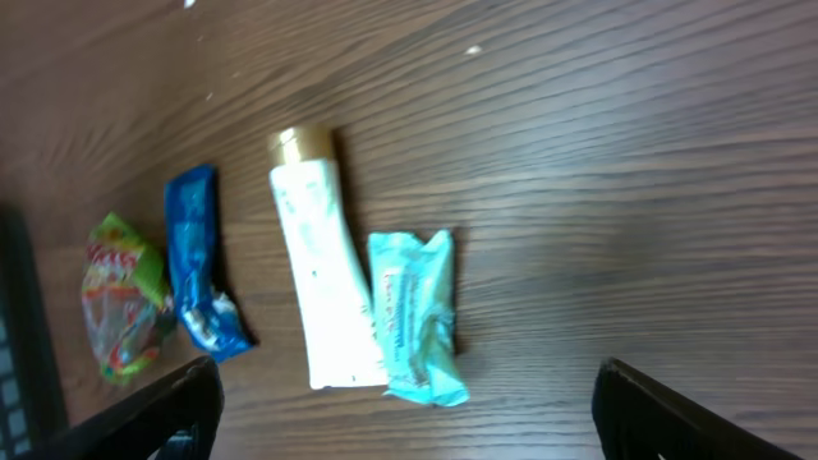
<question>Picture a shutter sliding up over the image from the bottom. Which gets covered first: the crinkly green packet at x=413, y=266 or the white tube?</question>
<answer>The white tube</answer>
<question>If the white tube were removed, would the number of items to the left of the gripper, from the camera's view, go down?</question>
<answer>Yes</answer>
